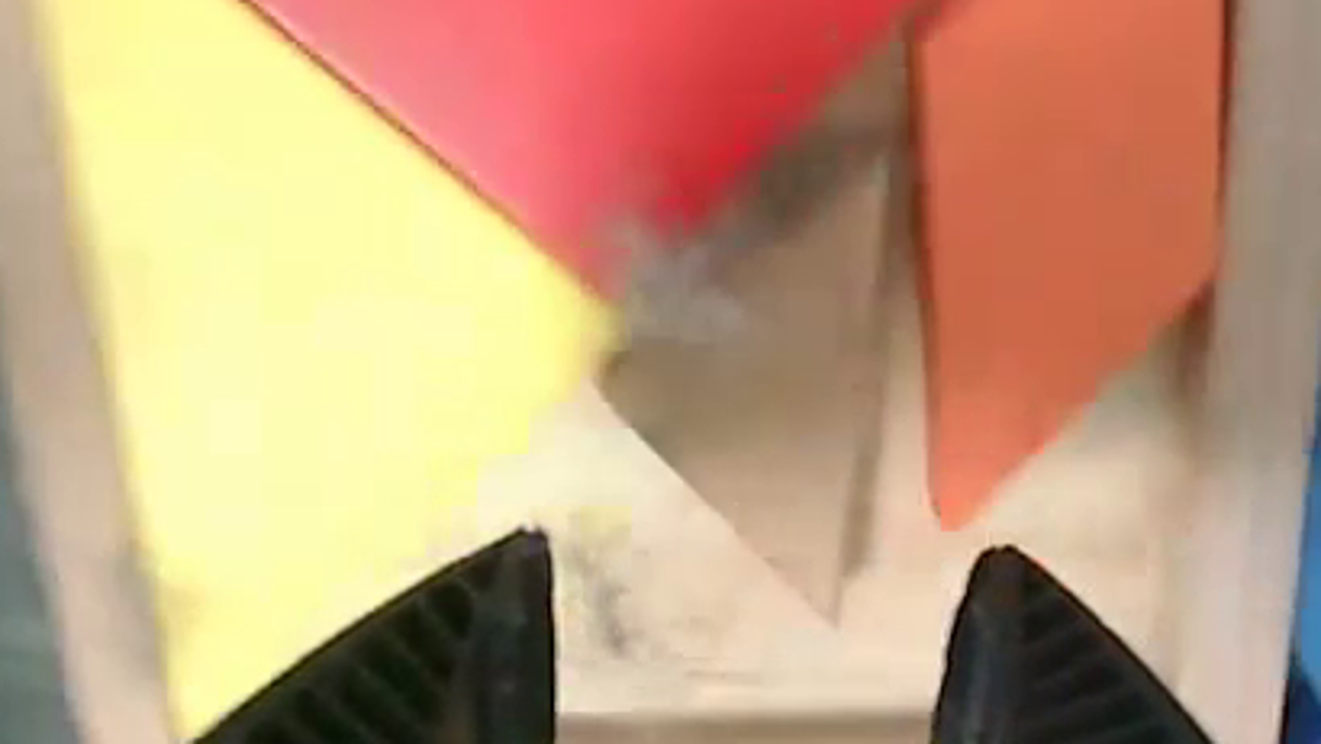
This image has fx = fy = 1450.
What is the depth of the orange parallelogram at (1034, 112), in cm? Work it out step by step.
Actual span: about 2.7 cm
Opposite edges: (915, 111), (1224, 116)
Apparent span = sqrt((1224 - 915)^2 + (116 - 111)^2) = 309 px
Distance = focal length * actual span / apparent span = 1450 * 2.7 / 309 = 12.7 cm
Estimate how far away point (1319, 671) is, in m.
0.14
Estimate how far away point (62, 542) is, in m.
0.15
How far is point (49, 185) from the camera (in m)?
0.14
